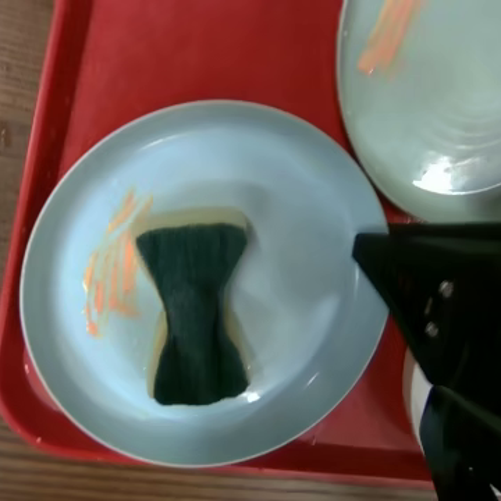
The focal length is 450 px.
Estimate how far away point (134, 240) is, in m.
0.223
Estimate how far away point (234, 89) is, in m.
0.218
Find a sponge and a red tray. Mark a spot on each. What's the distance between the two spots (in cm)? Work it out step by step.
Sponge: pixel (189, 242), depth ≈ 20.1 cm
Red tray: pixel (144, 54), depth ≈ 20.7 cm
Difference across the image ≈ 8.9 cm
Depth difference = 20.7 − 20.1 = 0.6 cm
Straight-line distance = √(difference across the image² + depth difference²) = √(8.9² + 0.6²) = 8.9 cm
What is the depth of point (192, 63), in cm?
21.2
